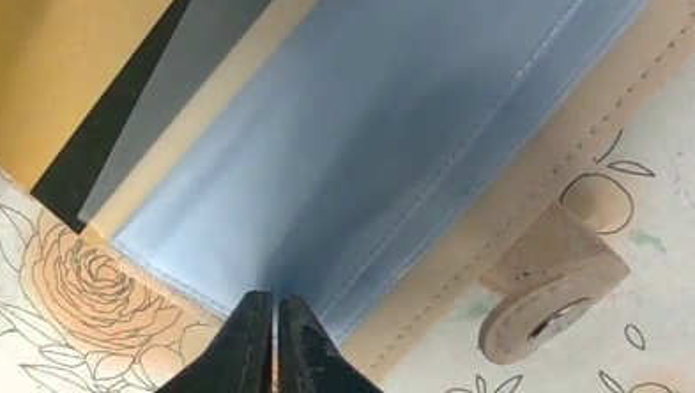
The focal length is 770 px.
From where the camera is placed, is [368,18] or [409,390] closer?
[368,18]

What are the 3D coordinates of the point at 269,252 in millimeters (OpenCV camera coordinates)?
(-15, 11, 146)

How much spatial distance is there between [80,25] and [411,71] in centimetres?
5.8

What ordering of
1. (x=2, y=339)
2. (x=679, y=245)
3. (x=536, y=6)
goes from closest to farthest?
(x=536, y=6) → (x=679, y=245) → (x=2, y=339)

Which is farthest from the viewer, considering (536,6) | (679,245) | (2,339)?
(2,339)

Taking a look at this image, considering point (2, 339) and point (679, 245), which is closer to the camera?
point (679, 245)

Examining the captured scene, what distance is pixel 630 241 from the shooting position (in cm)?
14.3

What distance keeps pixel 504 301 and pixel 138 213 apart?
2.82 inches

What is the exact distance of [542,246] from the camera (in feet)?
0.47

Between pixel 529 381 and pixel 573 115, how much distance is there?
0.06 m

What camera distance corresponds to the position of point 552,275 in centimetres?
14.2

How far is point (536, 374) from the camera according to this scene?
155 mm

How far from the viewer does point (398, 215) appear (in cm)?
14.0

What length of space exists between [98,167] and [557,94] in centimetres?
8.3

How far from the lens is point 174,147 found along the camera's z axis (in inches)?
5.46

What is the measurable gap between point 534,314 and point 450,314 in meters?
0.02

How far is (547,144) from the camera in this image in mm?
133

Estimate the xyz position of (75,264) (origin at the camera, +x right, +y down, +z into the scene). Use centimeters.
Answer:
(-5.9, 1.5, 16.0)

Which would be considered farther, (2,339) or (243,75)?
(2,339)

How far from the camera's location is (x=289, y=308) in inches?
5.16

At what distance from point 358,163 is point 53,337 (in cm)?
8.4

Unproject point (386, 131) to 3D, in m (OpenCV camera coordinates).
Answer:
(0.006, -0.011, 0.133)

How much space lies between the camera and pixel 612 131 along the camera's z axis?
0.14 metres
